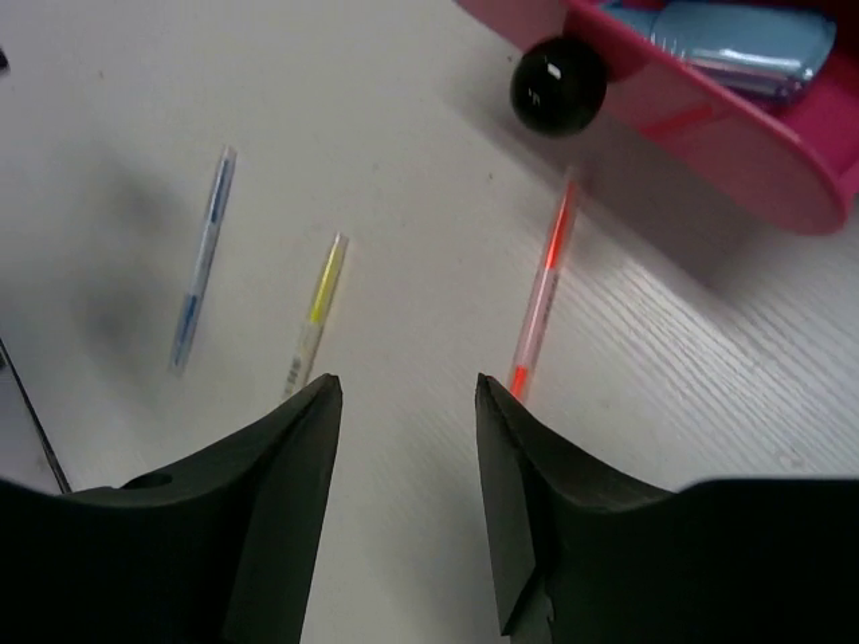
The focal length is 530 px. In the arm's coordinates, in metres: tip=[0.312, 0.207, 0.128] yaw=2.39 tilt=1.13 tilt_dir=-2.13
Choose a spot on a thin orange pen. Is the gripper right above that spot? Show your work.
Thin orange pen: at (532, 334)
Going straight down, the gripper lands at: (505, 410)
Gap right in the picture ≈ 0.015 m
Gap up in the picture ≈ 0.035 m
Picture right, in the arm's axes = (cos(yaw), sin(yaw)) = (cos(2.39), sin(2.39)) = (-0.731, 0.683)
Picture up, in the arm's axes = (-sin(yaw), cos(yaw)) = (-0.683, -0.731)
Move = gap right * picture right + gap up * picture up = 0.015 * (-0.731, 0.683) + 0.035 * (-0.683, -0.731) = (-0.035, -0.015) m
New position = tip + move = (0.312, 0.207) + (-0.035, -0.015) = (0.277, 0.192) m
Distance to move = sqrt((-0.035)^2 + (-0.015)^2) = 0.038 m
Lined up (within 0.02 m)? 0.038 >= 0.02, so no
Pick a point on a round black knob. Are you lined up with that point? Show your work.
Round black knob: at (559, 79)
Going straight down, the gripper lands at: (505, 410)
Gap right in the picture ≈ 0.046 m
Gap up in the picture ≈ 0.093 m
Picture right, in the arm's axes = (cos(yaw), sin(yaw)) = (cos(2.39), sin(2.39)) = (-0.731, 0.683)
Picture up, in the arm's axes = (-sin(yaw), cos(yaw)) = (-0.683, -0.731)
Move = gap right * picture right + gap up * picture up = 0.046 * (-0.731, 0.683) + 0.093 * (-0.683, -0.731) = (-0.097, -0.037) m
New position = tip + move = (0.312, 0.207) + (-0.097, -0.037) = (0.215, 0.170) m
Distance to move = sqrt((-0.097)^2 + (-0.037)^2) = 0.104 m
Lined up (within 0.02 m)? 0.104 >= 0.02, so no
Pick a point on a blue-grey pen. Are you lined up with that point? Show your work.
Blue-grey pen: at (192, 302)
Going straight down, the gripper lands at: (505, 410)
Gap right in the picture ≈ -0.206 m
Gap up in the picture ≈ 0.071 m
Picture right, in the arm's axes = (cos(yaw), sin(yaw)) = (cos(2.39), sin(2.39)) = (-0.731, 0.683)
Picture up, in the arm's axes = (-sin(yaw), cos(yaw)) = (-0.683, -0.731)
Move = gap right * picture right + gap up * picture up = -0.206 * (-0.731, 0.683) + 0.071 * (-0.683, -0.731) = (0.102, -0.193) m
New position = tip + move = (0.312, 0.207) + (0.102, -0.193) = (0.414, 0.014) m
Distance to move = sqrt(0.102^2 + (-0.193)^2) = 0.218 m
Lined up (within 0.02 m)? 0.218 >= 0.02, so no
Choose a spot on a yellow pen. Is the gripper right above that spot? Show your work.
Yellow pen: at (312, 332)
Going straight down, the gripper lands at: (505, 410)
Gap right in the picture ≈ -0.109 m
Gap up in the picture ≈ 0.045 m
Picture right, in the arm's axes = (cos(yaw), sin(yaw)) = (cos(2.39), sin(2.39)) = (-0.731, 0.683)
Picture up, in the arm's axes = (-sin(yaw), cos(yaw)) = (-0.683, -0.731)
Move = gap right * picture right + gap up * picture up = -0.109 * (-0.731, 0.683) + 0.045 * (-0.683, -0.731) = (0.049, -0.107) m
New position = tip + move = (0.312, 0.207) + (0.049, -0.107) = (0.361, 0.100) m
Distance to move = sqrt(0.049^2 + (-0.107)^2) = 0.118 m
Lined up (within 0.02 m)? 0.118 >= 0.02, so no
